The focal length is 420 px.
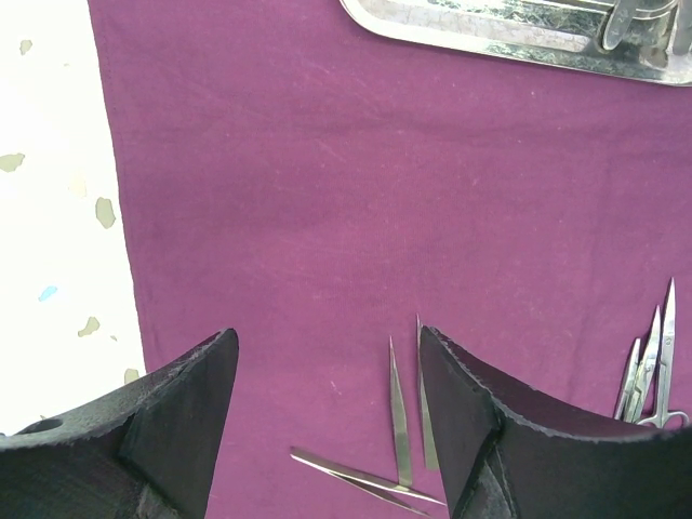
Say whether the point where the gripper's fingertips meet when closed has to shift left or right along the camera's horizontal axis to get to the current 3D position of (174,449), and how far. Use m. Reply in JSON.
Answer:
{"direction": "left", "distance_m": 0.031}

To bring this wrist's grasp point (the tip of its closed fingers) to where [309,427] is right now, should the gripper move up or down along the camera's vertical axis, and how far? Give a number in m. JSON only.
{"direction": "down", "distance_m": 0.097}

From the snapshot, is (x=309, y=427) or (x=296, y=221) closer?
(x=296, y=221)

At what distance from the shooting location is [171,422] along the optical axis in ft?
0.30

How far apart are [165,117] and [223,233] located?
76 millimetres

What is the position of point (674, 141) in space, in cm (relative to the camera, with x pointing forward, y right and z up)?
(26.5, 20.5, 7.8)

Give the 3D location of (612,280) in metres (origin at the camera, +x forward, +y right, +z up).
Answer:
(0.290, 0.180, -0.012)

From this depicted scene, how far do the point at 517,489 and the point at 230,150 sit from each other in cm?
23.7

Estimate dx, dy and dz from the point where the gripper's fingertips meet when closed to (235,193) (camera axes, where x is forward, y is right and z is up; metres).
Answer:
(0.114, -0.065, 0.068)

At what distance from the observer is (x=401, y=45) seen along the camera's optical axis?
24.3 cm

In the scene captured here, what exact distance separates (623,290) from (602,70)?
14.7 cm

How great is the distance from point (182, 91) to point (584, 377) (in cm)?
33.6

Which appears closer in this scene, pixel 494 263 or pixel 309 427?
pixel 494 263

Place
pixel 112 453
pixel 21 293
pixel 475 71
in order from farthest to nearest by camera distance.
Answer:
pixel 21 293 → pixel 475 71 → pixel 112 453

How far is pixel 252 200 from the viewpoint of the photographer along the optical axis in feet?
0.87

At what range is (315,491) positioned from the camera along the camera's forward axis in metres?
0.32

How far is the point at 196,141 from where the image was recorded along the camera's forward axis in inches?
9.93

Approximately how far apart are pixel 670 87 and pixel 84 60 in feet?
1.15

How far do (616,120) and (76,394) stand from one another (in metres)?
0.41

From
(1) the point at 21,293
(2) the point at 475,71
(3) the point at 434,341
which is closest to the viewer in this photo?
(3) the point at 434,341

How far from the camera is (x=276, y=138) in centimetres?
25.5

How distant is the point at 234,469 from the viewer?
31.6 cm

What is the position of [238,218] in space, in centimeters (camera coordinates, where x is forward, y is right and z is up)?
(26.6, -7.2, 2.8)

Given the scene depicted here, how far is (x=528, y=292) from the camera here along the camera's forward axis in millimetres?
290

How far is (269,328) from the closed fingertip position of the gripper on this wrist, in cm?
14.9

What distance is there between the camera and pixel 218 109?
248 mm
